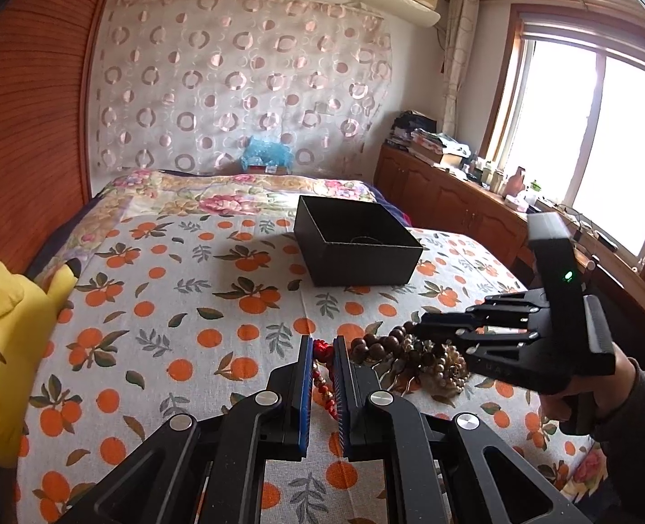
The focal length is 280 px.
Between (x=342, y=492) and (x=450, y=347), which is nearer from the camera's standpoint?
(x=342, y=492)

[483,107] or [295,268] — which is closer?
[295,268]

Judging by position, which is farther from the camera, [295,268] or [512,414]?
[295,268]

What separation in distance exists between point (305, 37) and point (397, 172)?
131.3cm

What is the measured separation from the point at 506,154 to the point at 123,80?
9.485 feet

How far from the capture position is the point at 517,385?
0.140 m

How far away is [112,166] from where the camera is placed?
158.8 cm

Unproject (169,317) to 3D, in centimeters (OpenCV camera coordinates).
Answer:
(-14.0, 4.9, 22.4)

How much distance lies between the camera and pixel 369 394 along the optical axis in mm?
78

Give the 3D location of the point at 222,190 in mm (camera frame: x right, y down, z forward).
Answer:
(-470, -339, 1231)

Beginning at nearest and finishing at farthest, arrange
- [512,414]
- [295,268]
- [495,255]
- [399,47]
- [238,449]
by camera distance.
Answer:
[238,449] < [512,414] < [295,268] < [495,255] < [399,47]

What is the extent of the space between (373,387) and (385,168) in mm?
2397

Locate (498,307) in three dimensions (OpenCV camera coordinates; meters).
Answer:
(0.163, 0.040, 0.218)

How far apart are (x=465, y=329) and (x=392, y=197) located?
211.6 cm

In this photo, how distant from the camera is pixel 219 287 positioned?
10.69 inches

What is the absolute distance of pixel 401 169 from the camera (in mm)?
2060

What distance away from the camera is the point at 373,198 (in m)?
1.517

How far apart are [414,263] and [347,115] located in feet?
6.709

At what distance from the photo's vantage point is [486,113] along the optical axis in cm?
163.6

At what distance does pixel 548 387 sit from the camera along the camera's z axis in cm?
12.3

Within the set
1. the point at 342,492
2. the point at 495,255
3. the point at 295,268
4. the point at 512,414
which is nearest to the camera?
the point at 342,492

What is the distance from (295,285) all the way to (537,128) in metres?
2.146

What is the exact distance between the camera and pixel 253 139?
1.940 m
